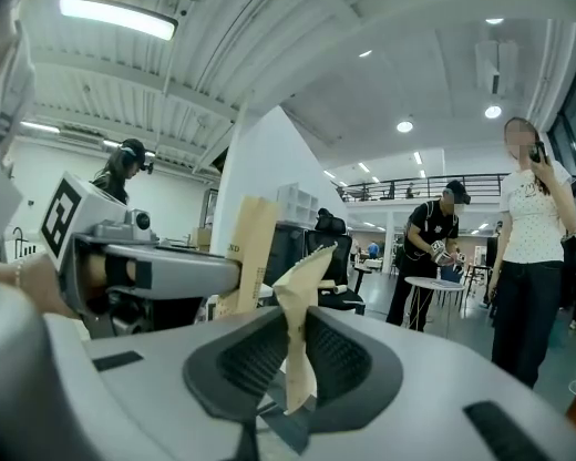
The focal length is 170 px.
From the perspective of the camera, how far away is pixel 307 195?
11.703 ft

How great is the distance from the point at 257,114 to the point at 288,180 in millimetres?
1711

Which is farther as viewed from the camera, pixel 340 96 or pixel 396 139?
pixel 396 139

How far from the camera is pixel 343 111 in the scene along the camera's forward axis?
16.268 ft

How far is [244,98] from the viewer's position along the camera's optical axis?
6.008 ft

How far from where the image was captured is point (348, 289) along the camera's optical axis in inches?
59.97

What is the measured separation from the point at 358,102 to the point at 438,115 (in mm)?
2809

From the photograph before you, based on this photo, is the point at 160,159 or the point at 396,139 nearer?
the point at 160,159

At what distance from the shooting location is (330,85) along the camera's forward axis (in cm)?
401.0

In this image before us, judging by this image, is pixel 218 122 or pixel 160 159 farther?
pixel 160 159

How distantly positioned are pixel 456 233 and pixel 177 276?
1.96 metres

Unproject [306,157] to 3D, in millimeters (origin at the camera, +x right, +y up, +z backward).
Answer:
(434, 1799, -3919)

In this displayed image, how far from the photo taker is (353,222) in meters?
6.49

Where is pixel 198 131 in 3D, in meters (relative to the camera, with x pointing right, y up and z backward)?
(-1.676, 1.811, -2.657)

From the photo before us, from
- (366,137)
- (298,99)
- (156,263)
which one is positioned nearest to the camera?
(156,263)

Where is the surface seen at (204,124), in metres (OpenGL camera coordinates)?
(-1.460, 1.791, -2.446)

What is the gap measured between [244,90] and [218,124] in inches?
38.39

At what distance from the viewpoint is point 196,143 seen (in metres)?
3.10

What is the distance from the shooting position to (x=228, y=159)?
1.82 metres

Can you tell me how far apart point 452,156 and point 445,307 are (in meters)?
5.91

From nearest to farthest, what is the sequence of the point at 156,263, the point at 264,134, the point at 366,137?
1. the point at 156,263
2. the point at 264,134
3. the point at 366,137

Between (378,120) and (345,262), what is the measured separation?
592.5 cm

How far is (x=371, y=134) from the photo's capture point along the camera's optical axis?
5.61m
